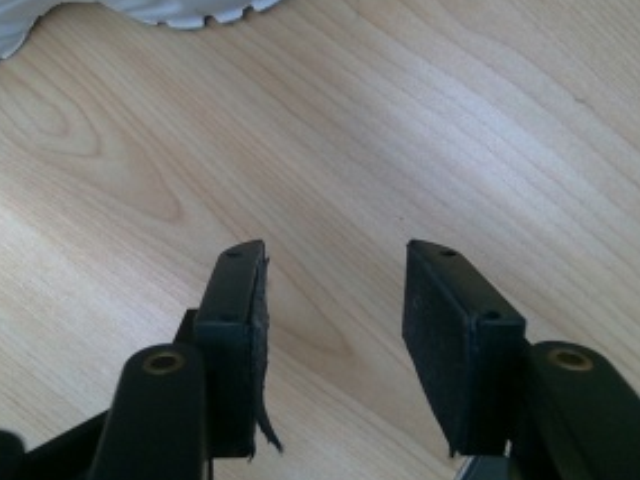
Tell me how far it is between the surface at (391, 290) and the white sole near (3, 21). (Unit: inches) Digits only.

6.3

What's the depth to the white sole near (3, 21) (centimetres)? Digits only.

15.2

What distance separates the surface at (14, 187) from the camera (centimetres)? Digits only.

16.8

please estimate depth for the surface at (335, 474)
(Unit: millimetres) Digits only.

180

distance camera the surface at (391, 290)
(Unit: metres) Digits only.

0.183

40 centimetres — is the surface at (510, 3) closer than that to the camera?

yes

